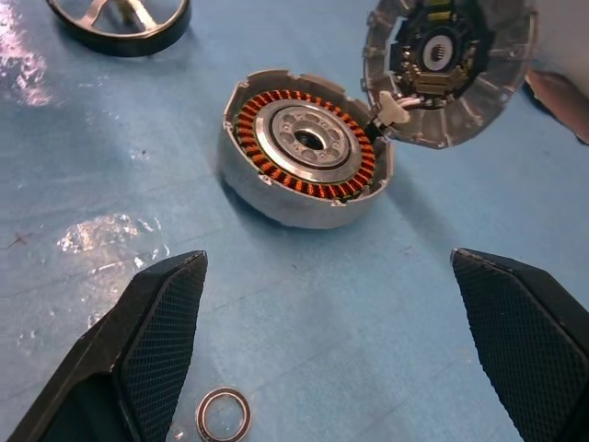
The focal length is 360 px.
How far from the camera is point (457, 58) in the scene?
0.577 ft

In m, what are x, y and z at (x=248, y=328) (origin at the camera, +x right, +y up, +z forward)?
(-0.019, -0.048, 0.162)

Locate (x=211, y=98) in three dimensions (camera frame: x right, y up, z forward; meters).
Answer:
(-0.051, 0.078, 0.230)

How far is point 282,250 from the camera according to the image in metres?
0.19

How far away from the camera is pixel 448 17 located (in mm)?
174

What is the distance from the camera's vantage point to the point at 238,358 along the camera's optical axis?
0.15 m

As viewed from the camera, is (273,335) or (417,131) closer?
(273,335)

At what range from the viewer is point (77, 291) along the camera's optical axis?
0.485 feet

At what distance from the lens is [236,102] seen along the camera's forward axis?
0.20m

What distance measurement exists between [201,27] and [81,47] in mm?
84

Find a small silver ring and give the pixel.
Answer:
[223,415]

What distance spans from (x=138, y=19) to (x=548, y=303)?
0.854 ft

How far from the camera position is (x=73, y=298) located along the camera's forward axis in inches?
5.74

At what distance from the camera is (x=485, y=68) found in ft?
0.54

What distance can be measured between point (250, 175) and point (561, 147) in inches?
13.25

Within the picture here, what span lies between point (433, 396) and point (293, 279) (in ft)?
0.29

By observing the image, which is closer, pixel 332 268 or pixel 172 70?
pixel 332 268

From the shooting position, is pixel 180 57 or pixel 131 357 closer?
pixel 131 357
